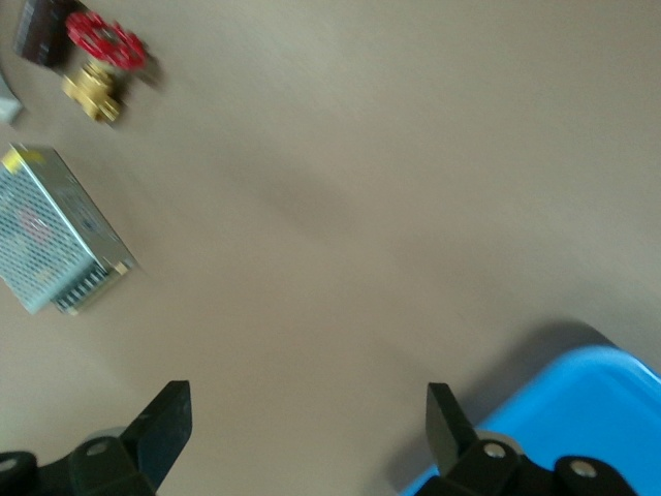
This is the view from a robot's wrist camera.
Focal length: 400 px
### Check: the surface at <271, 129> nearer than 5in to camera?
nope

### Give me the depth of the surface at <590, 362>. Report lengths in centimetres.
27.1

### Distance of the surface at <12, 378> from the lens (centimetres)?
43.6

